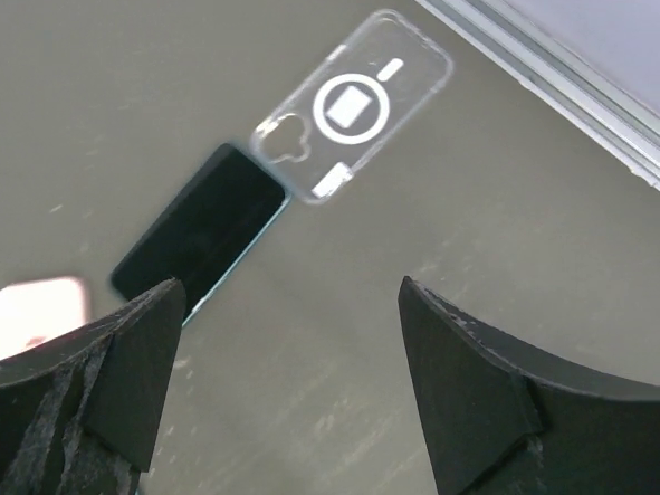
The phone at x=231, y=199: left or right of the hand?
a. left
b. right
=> a. left
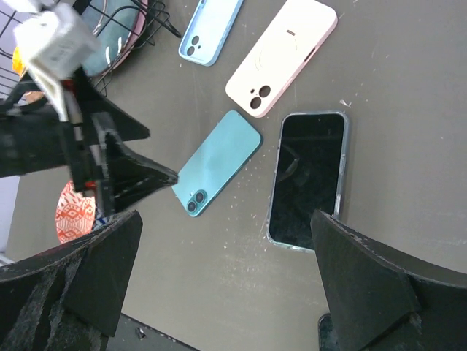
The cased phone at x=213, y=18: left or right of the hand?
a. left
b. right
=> a. left
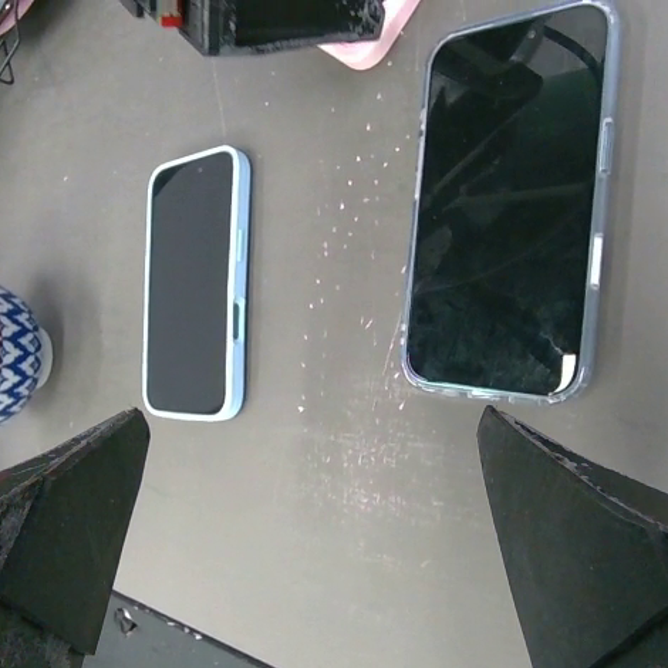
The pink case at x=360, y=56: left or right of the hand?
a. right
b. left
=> a. right
